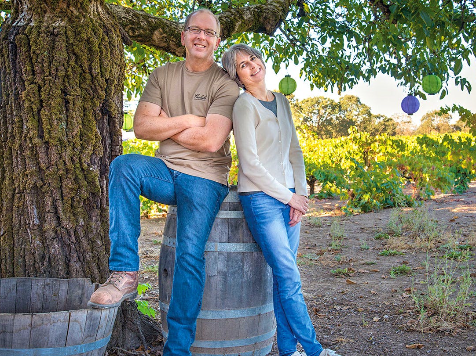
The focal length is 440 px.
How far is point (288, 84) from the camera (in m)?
5.812
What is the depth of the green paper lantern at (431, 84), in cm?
477.7
